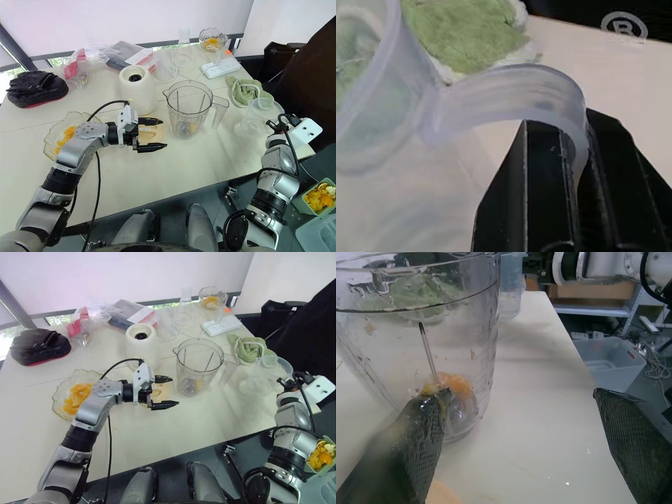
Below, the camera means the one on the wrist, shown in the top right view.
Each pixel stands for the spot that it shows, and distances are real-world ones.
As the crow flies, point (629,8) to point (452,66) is 8.2 inches.
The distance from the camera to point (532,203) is 2.6 inches.
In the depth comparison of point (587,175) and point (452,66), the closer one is point (587,175).
